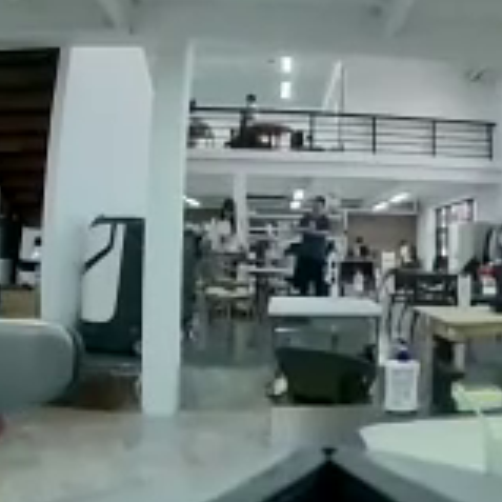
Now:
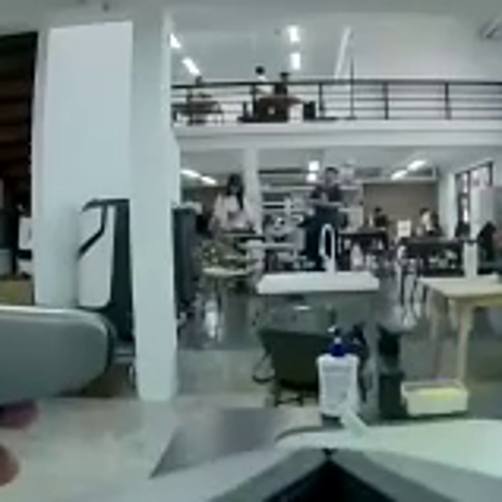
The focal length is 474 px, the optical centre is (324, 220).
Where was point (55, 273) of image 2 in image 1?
[59, 286]
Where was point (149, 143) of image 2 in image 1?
[165, 165]
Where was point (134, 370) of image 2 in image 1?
[138, 385]
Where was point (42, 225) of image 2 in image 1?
[51, 238]
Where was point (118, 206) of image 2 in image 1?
[129, 224]
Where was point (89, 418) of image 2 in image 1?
[93, 430]
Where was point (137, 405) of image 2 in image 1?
[140, 419]
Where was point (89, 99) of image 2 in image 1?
[104, 117]
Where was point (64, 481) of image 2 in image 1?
[80, 489]
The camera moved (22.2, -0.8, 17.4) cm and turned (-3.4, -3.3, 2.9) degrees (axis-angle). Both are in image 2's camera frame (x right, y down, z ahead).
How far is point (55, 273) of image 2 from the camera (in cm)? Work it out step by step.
Same point in image 1: (59, 286)
Lens distortion: too large to triangulate
Depth ≈ 310.5 cm
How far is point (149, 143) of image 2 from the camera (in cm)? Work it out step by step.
Same point in image 1: (165, 165)
Lens distortion: too large to triangulate
Depth ≈ 288.0 cm
